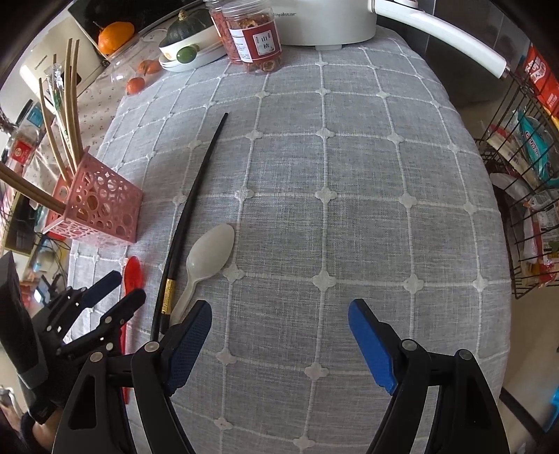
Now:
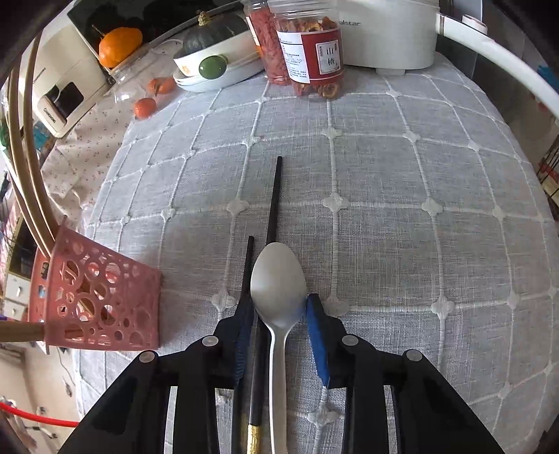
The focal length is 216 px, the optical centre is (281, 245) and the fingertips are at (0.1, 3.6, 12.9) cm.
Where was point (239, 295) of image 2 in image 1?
[189, 194]
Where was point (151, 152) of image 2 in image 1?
[140, 118]
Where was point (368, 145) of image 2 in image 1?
[286, 100]
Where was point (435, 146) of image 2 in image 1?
[342, 96]
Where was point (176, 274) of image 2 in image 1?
[152, 191]
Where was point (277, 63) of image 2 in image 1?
[233, 48]
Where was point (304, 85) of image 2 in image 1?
[249, 63]
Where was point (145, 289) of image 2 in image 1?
[131, 201]
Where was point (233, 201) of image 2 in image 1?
[192, 141]
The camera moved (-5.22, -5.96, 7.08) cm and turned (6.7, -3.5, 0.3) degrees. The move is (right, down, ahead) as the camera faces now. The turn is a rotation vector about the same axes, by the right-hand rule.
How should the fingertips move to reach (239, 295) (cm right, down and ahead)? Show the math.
Match in image 1: (189, 194)
Lens distortion: too large to triangulate
Estimated depth: about 13.6 cm
Right of the camera = (x - centre x) * depth / focal length = (239 - 281) * 13.6 / 216 = -2.6 cm
Down from the camera = (y - centre y) * depth / focal length = (295 - 245) * 13.6 / 216 = 3.1 cm
Offset = (right, down, depth) - fingertips = (-2.6, 3.1, 13.6) - (0.1, 3.6, 12.9) = (-2.7, -0.5, 0.7) cm
Between the fingers? maybe
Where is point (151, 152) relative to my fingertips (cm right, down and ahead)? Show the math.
Match in image 1: (140, 118)
Lens distortion: too large to triangulate
Estimated depth: about 22.1 cm
Right of the camera: about -16.7 cm
Down from the camera: about -12.0 cm
Offset = (right, down, depth) - fingertips = (-16.7, -12.0, 22.1) - (0.1, 3.6, 12.9) = (-16.8, -15.6, 9.2) cm
Between the fingers? no
